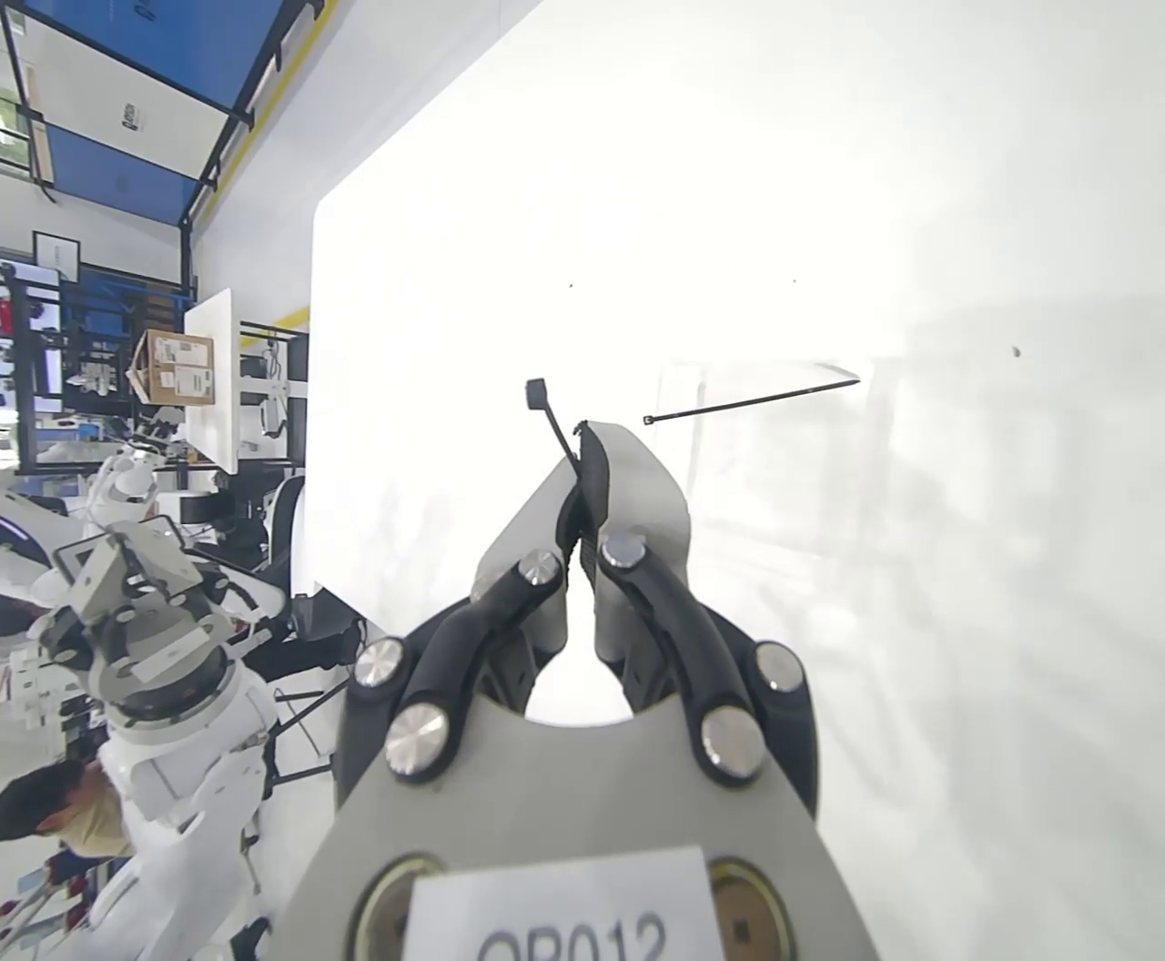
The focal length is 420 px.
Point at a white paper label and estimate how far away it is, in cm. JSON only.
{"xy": [624, 905], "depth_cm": 4.3}
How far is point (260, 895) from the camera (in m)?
3.193
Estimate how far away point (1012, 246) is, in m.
0.162
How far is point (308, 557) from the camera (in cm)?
65.0
